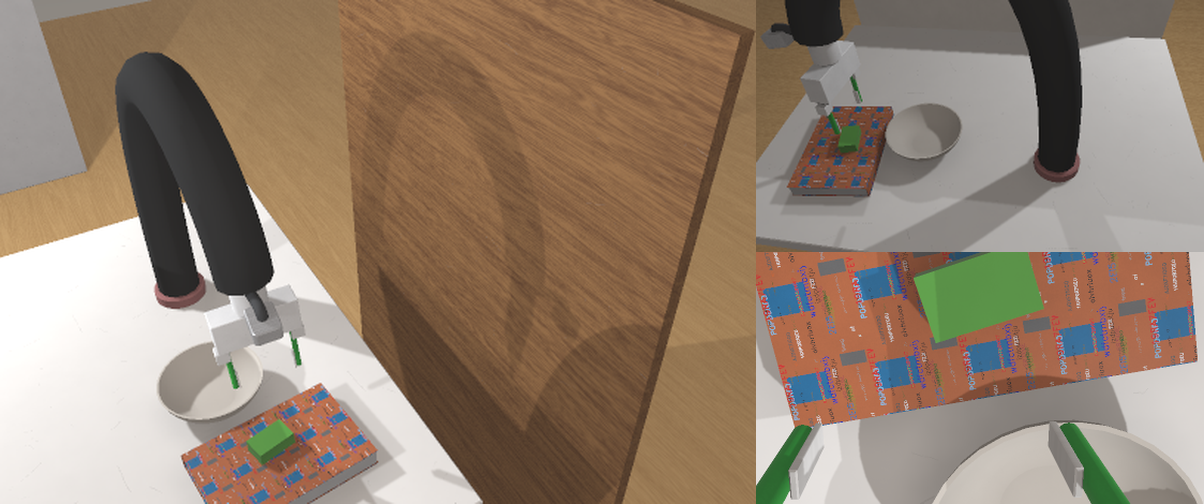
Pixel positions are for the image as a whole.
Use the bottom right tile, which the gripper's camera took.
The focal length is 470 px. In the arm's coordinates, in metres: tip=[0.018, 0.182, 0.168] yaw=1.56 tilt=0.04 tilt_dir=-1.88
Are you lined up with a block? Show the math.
Block: pixel (979, 291)
Spot straight below the gripper: (941, 354)
Offset right in the image ≈ 0.019 m
Offset up in the image ≈ 0.038 m
Image right, in the arm's axes = (cos(yaw), sin(yaw)) = (cos(1.56), sin(1.56)) = (0.011, 1.000)
Image up, in the arm's axes = (-sin(yaw), cos(yaw)) = (-1.000, 0.011)
Move = offset right × image right + offset up × image up = 0.019 × (0.011, 1.000) + 0.038 × (-1.000, 0.011) = (-0.038, 0.019) m
Goal = tip + move = (0.018, 0.182) + (-0.038, 0.019) = (-0.020, 0.201) m
Distance to move = √((-0.038)² + 0.019²) = 0.042 m
Lined up (within 0.02 m)? 0.042 ≥ 0.02, so no
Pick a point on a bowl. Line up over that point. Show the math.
Bowl: pixel (1038, 501)
Spot straight below the gripper: (941, 354)
Offset right in the image ≈ 0.061 m
Offset up in the image ≈ -0.103 m
Image right, in the arm's axes = (cos(yaw), sin(yaw)) = (cos(1.56), sin(1.56)) = (0.011, 1.000)
Image up, in the arm's axes = (-sin(yaw), cos(yaw)) = (-1.000, 0.011)
Move = offset right × image right + offset up × image up = 0.061 × (0.011, 1.000) + (-0.103) × (-1.000, 0.011) = (0.104, 0.060) m
Goal = tip + move = (0.018, 0.182) + (0.104, 0.060) = (0.122, 0.242) m
Distance to move = √(0.104² + 0.060²) = 0.120 m
Lined up already (within 0.02 m)? 0.120 ≥ 0.02, so no
